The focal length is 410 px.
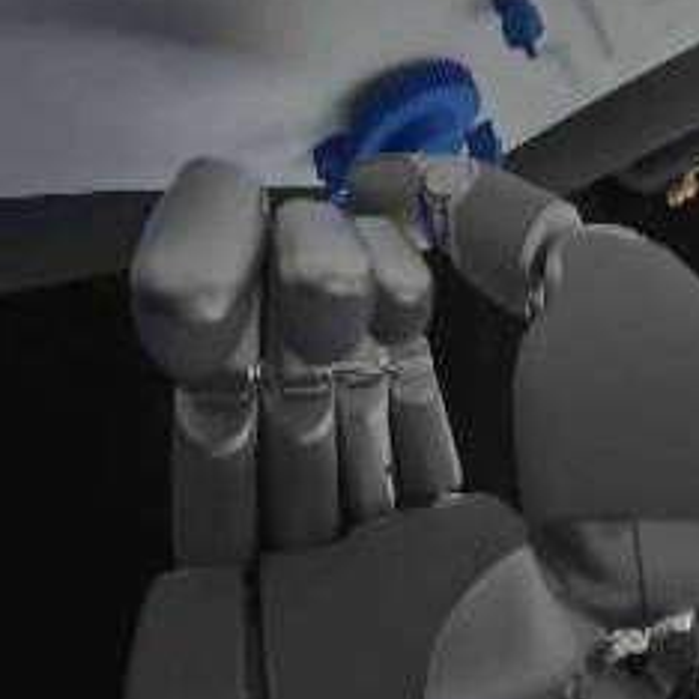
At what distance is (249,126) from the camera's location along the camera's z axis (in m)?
0.14

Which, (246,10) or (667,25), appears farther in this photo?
(667,25)

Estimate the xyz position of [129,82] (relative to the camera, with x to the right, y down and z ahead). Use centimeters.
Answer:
(-6.6, -5.6, 9.9)

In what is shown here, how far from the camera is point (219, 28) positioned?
0.09m

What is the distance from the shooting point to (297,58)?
11.4cm

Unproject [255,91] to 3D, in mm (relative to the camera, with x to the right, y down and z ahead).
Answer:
(-34, -66, 124)

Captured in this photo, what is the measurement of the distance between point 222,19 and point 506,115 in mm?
171

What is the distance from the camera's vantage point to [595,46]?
14.1cm

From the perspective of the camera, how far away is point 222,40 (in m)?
0.10

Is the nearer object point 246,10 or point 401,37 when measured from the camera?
point 246,10

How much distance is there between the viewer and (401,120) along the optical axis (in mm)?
139

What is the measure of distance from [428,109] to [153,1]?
0.325 feet

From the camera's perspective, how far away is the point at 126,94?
0.338ft

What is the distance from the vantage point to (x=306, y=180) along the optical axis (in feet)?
0.68

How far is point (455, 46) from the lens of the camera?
127 millimetres

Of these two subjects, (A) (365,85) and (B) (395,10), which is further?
(A) (365,85)

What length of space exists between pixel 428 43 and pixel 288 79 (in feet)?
0.17

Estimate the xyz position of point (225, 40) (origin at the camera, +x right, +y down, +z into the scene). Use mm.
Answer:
(-38, -65, 98)

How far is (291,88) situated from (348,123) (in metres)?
0.04

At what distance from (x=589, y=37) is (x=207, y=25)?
0.515 feet
